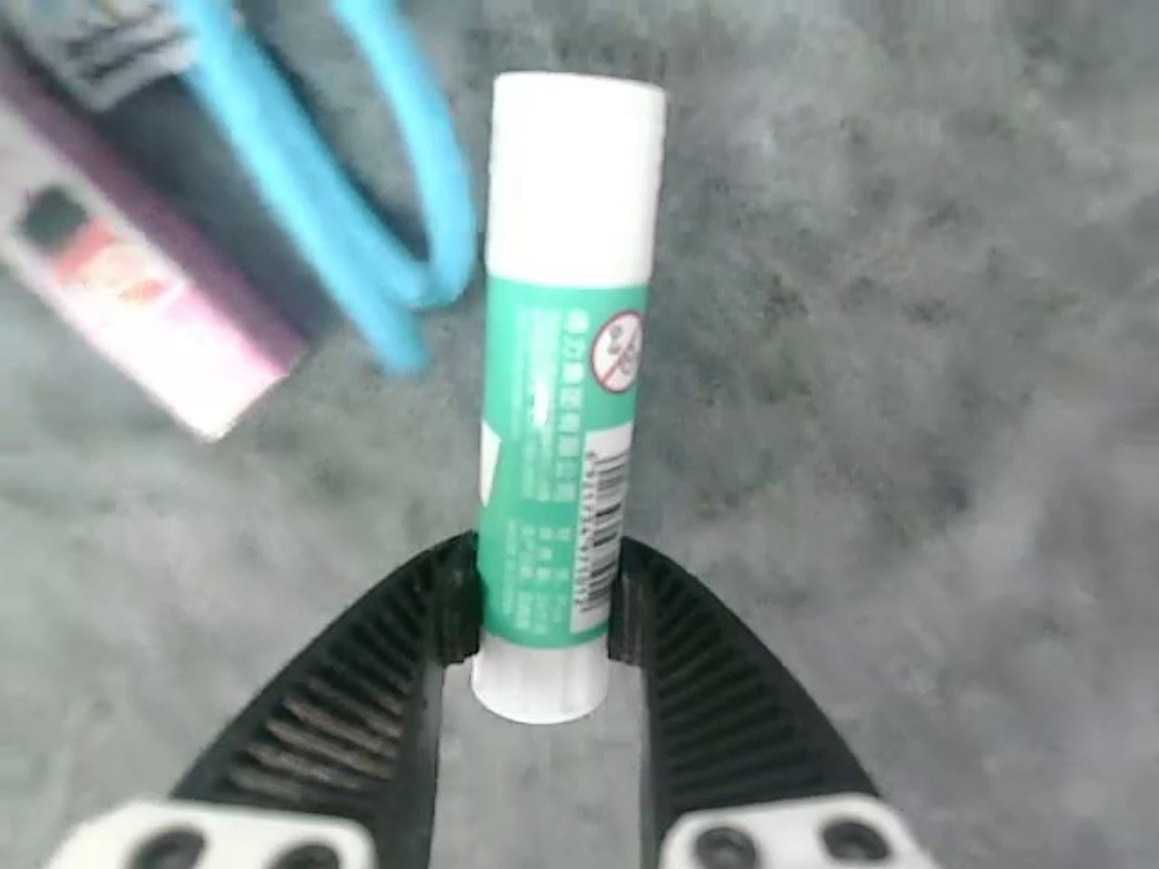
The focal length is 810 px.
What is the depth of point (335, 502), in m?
0.143
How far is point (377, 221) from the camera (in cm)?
12.6
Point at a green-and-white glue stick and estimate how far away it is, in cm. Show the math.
Position in the image: (562, 364)
Endpoints: (482, 394), (634, 402)
Apparent span = sqrt((634 - 482)^2 + (402 - 394)^2) = 152 px
Physical span ≈ 2.1 cm
Depth = focal length * physical span / apparent span = 810 * 2.1 / 152 = 11.2 cm
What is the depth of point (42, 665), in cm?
15.5
